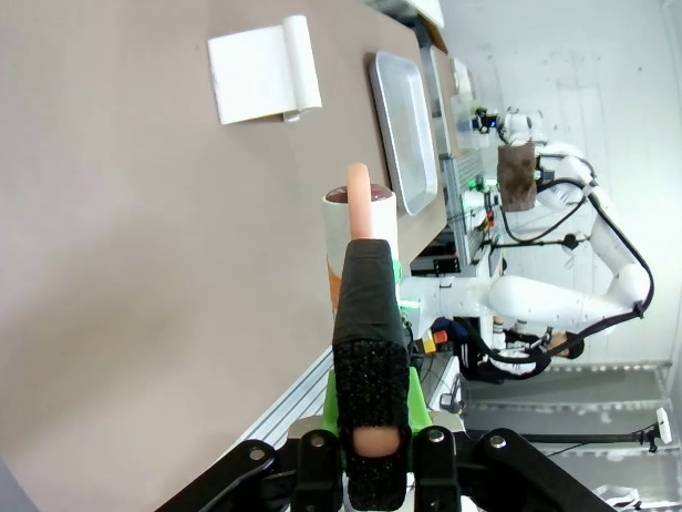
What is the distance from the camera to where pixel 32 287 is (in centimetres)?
23.6

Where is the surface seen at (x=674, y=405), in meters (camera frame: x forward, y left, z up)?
(2.689, -3.199, -1.405)

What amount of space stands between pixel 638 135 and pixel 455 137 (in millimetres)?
2084

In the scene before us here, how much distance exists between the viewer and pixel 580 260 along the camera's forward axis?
329.6cm

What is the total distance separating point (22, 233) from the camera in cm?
23.0

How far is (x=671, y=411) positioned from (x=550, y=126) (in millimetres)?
2894

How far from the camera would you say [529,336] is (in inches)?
97.58

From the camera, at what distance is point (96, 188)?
288 mm

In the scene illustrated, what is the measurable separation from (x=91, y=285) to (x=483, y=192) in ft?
7.09

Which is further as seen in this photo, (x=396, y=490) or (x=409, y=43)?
(x=409, y=43)

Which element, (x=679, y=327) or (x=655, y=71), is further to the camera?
(x=679, y=327)

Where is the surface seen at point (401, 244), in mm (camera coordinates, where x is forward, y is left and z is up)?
(857, -130, 25)

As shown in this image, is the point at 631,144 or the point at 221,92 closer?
the point at 221,92

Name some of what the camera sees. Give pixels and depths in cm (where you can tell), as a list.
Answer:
- roller (343,229)
- table (120,268): 30.7 cm

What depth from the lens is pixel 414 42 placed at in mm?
1038

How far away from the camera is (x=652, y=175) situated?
9.012 feet

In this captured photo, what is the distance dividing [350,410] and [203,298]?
0.32m

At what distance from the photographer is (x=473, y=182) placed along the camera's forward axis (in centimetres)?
241.2
